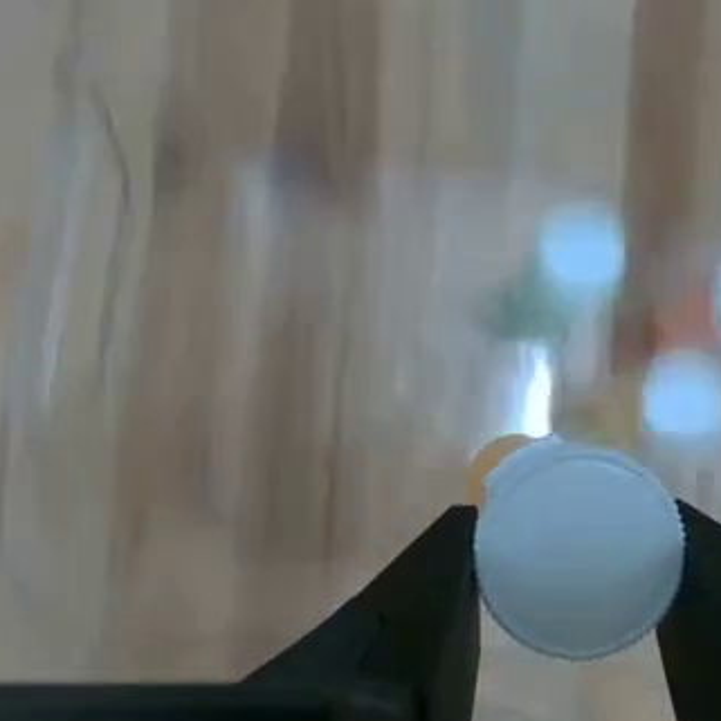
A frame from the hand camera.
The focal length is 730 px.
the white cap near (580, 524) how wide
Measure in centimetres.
2.5
